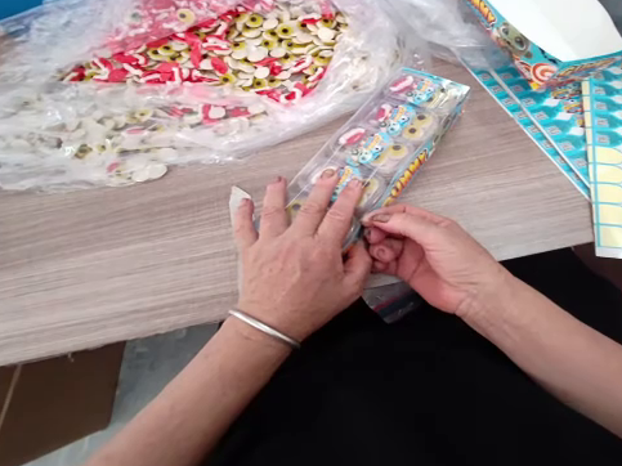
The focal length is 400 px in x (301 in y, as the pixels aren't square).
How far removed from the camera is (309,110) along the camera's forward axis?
403 mm

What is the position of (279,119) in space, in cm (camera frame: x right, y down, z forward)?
(-3.6, -16.0, 42.3)

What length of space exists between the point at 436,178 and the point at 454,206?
0.141 feet

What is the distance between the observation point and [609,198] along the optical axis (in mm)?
352

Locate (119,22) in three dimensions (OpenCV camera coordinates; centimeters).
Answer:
(-23.7, -33.6, 46.1)

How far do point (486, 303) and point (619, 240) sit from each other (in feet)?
0.541

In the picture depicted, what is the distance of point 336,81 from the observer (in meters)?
0.415

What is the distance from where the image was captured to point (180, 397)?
329 millimetres

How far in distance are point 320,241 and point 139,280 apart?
0.730ft

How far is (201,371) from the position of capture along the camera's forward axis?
0.333 m

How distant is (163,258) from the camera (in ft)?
1.533

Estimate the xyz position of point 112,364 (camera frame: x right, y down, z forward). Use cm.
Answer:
(-45.2, 38.5, 120.6)

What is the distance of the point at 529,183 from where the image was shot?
0.382 metres

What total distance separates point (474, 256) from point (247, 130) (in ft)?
1.004

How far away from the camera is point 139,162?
48.4 cm

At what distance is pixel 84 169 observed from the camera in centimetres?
50.2
